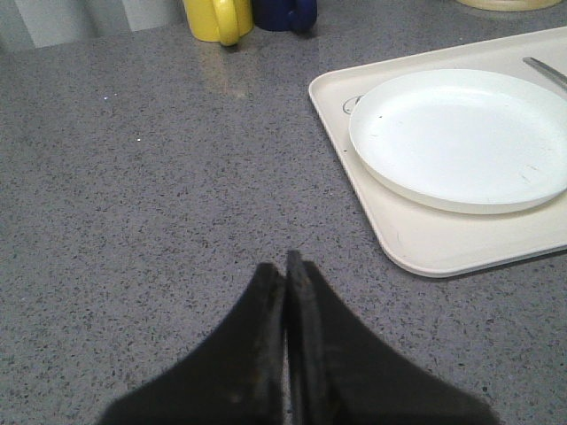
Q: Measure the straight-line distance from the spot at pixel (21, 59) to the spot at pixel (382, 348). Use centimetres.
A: about 67.3 cm
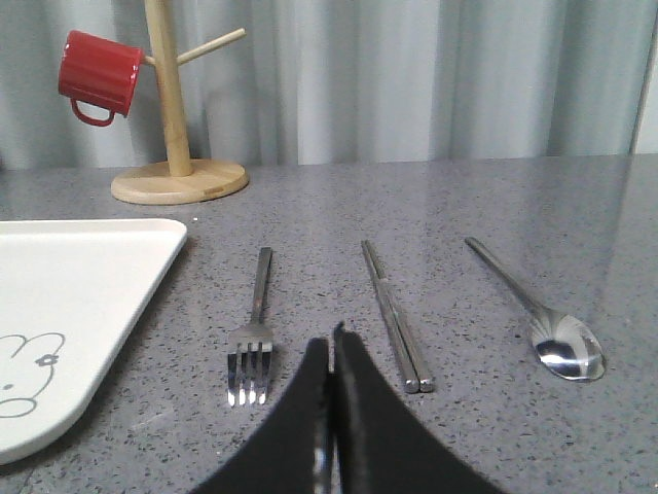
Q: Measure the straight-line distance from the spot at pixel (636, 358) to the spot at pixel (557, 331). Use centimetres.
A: about 4.2 cm
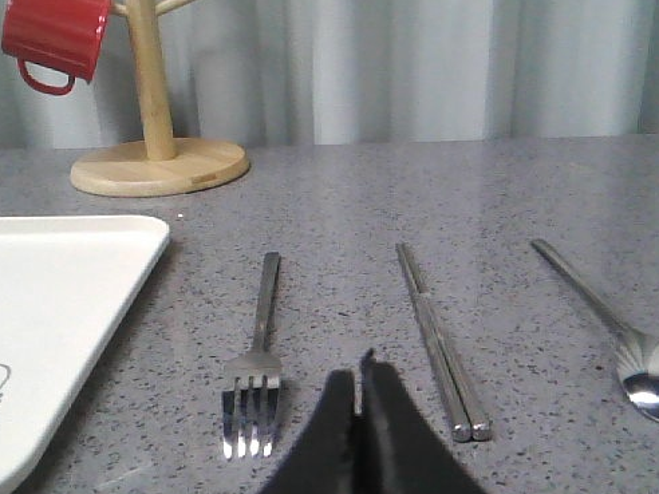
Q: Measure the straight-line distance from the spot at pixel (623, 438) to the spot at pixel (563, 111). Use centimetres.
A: about 48.4 cm
